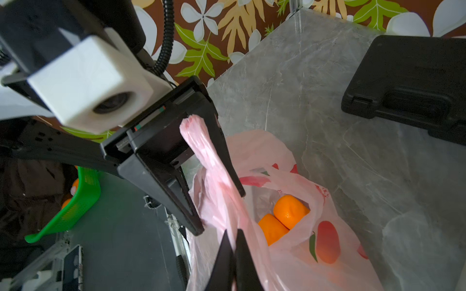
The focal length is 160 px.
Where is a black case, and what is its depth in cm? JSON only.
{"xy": [406, 86], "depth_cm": 32.6}
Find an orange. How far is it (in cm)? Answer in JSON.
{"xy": [290, 210], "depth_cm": 31.6}
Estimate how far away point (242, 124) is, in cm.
53.2
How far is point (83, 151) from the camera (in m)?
0.344
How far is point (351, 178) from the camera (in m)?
0.357
